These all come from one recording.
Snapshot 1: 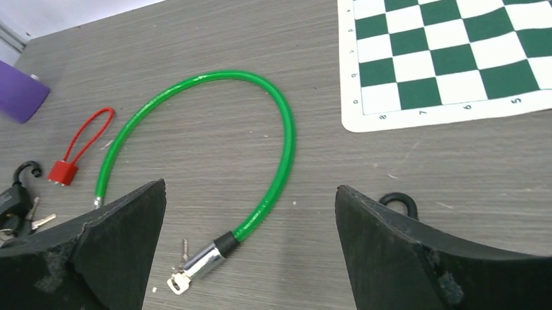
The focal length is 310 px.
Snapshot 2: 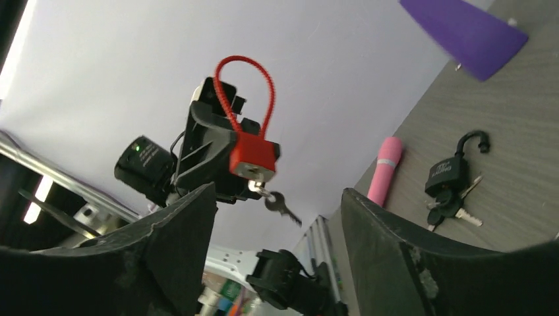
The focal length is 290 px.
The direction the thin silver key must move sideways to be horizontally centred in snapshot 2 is left.
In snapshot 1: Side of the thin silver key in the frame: left.
